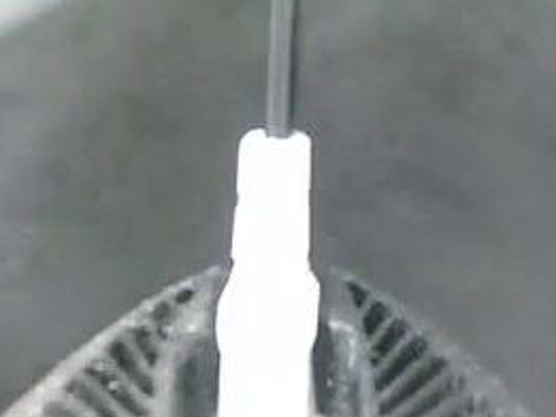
The distance from the camera to the point at 248,411 is 0.120 m.
The image puts the point at 501,318 at a depth of 0.222 m.
The distance separating the point at 497,332 and the point at 248,411 is roughly 0.116 m.
Between the point at 522,388 and the point at 501,318, the distance is 0.016 m.
